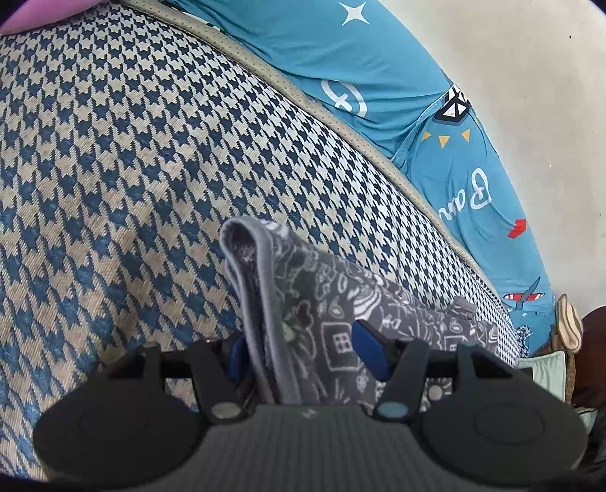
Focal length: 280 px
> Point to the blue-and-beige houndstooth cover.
133,170
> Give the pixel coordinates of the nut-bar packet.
Can't see any nut-bar packet
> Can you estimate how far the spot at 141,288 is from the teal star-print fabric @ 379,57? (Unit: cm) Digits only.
38.6
